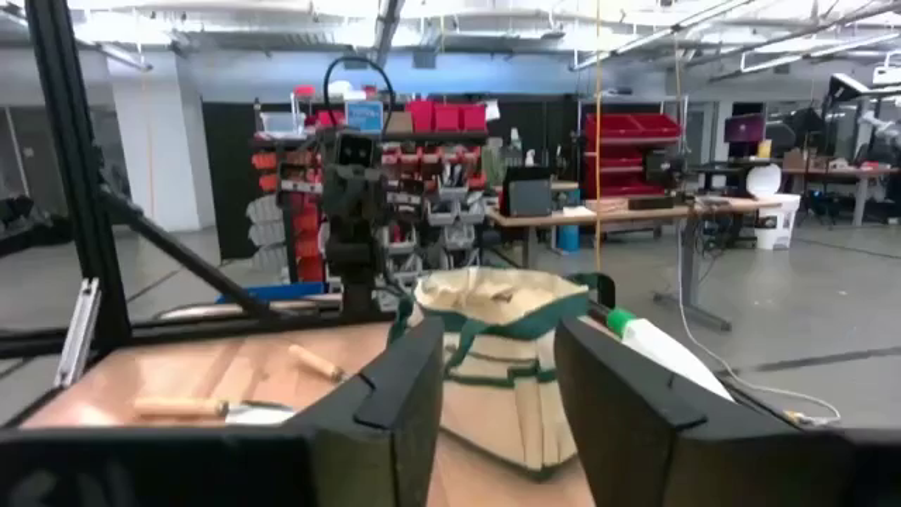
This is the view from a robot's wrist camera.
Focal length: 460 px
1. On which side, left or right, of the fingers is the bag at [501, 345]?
right
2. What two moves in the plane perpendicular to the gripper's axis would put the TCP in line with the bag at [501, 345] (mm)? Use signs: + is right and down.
[26, 125]
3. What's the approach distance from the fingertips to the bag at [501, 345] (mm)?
200
